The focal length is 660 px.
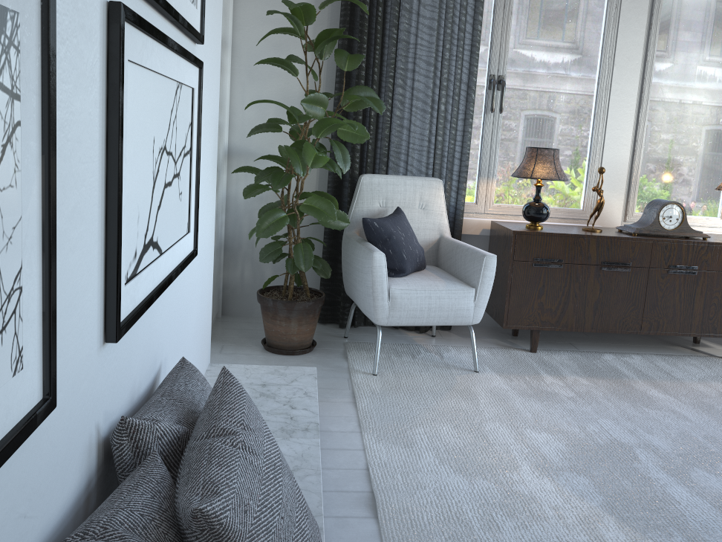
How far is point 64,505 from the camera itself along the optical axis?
3.02 feet

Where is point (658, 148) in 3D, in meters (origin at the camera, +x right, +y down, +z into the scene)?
(1.65, -0.68, 3.61)

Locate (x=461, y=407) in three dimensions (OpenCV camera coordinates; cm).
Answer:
(38, 52, 253)

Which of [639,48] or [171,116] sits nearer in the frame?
[171,116]

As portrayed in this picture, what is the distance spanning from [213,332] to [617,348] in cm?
208

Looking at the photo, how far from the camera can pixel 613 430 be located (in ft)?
7.87

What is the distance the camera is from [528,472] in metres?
2.06

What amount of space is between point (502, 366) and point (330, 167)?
1.20 m

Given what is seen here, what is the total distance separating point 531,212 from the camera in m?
3.18

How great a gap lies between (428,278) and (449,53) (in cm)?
117

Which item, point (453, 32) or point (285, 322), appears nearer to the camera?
point (285, 322)

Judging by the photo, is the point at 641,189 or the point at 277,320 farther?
the point at 641,189

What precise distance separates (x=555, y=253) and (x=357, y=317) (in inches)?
41.7

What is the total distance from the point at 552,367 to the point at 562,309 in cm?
31

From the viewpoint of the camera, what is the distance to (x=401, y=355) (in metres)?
3.09

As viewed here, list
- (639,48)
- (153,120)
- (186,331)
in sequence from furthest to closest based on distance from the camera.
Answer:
(639,48) → (186,331) → (153,120)

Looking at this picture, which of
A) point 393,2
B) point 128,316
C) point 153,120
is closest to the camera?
point 128,316

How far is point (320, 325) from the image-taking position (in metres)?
3.51

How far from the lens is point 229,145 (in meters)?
3.40

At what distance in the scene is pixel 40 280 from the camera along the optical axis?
739mm

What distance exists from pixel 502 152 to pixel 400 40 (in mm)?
823

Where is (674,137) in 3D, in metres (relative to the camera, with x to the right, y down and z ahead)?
(1.74, -0.74, 3.61)

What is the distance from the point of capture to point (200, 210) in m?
1.96
